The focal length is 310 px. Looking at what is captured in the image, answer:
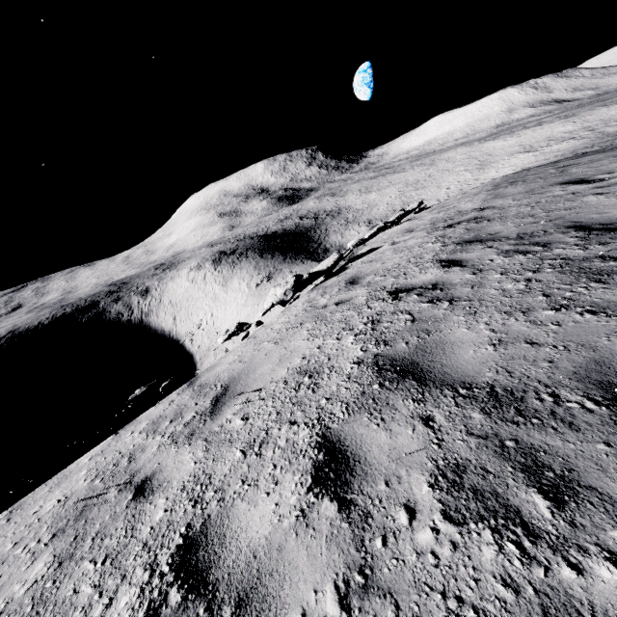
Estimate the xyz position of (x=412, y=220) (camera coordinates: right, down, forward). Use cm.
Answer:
(411, -350, 1223)

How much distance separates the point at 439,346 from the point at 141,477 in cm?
332

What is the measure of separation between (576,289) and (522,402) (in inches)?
73.1

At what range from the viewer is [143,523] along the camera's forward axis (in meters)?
2.50

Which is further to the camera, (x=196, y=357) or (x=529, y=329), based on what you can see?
(x=196, y=357)

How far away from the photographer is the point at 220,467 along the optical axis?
2.72m

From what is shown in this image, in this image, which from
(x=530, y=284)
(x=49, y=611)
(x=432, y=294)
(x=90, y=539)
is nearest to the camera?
(x=49, y=611)

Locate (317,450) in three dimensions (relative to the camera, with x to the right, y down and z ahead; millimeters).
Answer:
(70, 1082, 2348)

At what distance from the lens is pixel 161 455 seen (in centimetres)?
344

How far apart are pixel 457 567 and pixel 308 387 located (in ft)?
6.75

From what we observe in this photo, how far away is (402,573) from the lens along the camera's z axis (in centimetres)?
147

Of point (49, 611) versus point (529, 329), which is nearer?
point (49, 611)

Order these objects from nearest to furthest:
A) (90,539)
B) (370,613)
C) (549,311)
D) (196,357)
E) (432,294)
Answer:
(370,613) < (90,539) < (549,311) < (432,294) < (196,357)

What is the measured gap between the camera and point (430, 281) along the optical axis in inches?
186

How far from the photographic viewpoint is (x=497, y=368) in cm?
250

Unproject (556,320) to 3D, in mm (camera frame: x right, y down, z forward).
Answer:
(2266, 110, 2816)

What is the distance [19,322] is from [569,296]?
352 feet

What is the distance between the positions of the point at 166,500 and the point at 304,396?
1.48 m

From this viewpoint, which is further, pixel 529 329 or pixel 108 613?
pixel 529 329

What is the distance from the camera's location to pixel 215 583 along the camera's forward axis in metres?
1.72

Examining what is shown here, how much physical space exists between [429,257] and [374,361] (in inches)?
139

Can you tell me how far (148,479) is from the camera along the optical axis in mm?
3082

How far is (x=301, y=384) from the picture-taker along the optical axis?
3.48 m
